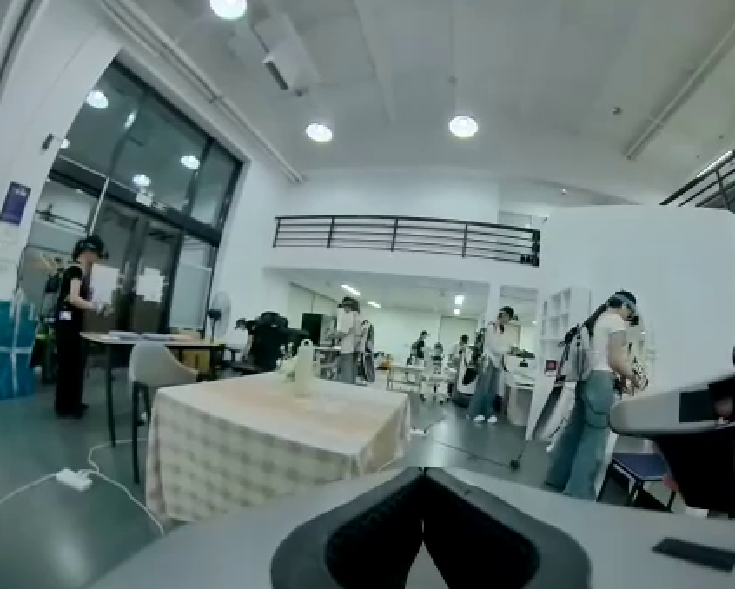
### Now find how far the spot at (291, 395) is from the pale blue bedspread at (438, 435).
Not in this picture

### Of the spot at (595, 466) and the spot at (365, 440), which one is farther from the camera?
The spot at (595, 466)

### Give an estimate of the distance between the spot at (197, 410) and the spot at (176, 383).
Approximately 1166mm

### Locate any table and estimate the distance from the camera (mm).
(271, 435), 564mm

